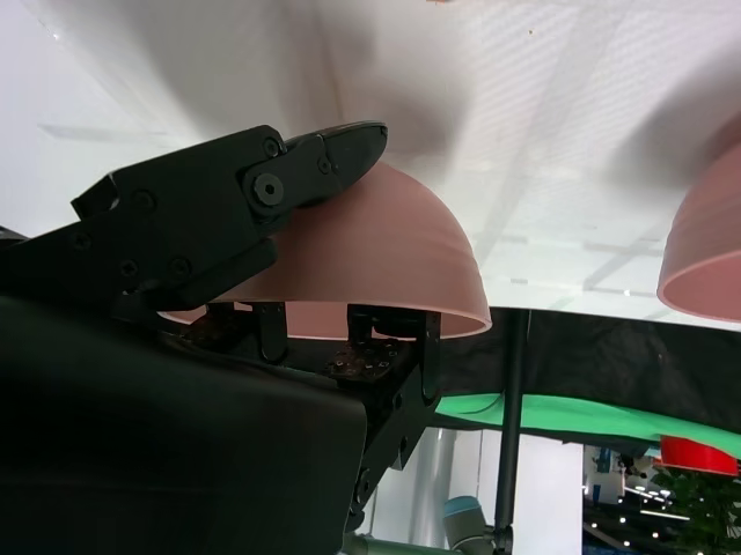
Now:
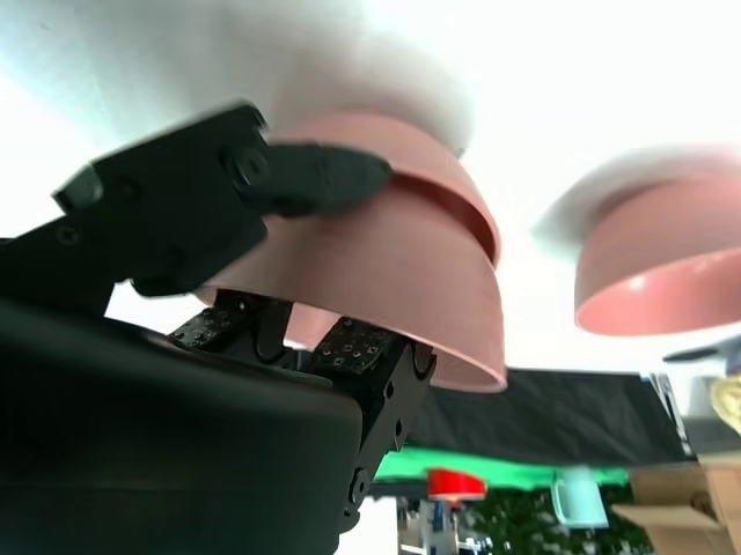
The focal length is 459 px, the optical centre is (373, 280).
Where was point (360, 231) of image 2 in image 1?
moved
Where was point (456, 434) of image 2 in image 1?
[705, 405]
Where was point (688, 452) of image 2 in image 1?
out of view
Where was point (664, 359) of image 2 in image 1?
out of view
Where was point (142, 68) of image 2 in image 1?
[593, 60]
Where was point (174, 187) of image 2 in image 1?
on the gripper
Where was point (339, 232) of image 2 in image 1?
moved
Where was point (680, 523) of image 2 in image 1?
out of view
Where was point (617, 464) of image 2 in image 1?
out of view
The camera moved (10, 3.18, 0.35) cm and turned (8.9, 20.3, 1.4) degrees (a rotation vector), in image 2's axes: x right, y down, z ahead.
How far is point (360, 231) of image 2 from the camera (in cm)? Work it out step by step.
In image 1: it moved, so can't triangulate
Estimated depth ~ 12.5 cm
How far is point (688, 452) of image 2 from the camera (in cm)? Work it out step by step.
In image 1: out of view, so can't triangulate
Estimated depth ~ 82.5 cm
